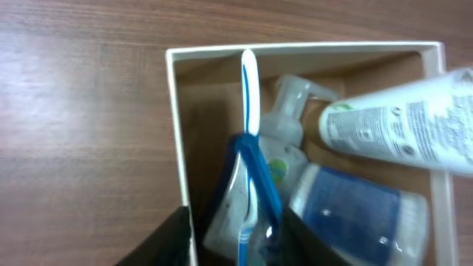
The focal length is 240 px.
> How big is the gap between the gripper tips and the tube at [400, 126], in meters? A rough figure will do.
0.12 m
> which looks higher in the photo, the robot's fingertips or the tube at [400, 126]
the tube at [400, 126]
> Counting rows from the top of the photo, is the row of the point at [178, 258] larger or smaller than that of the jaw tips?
larger
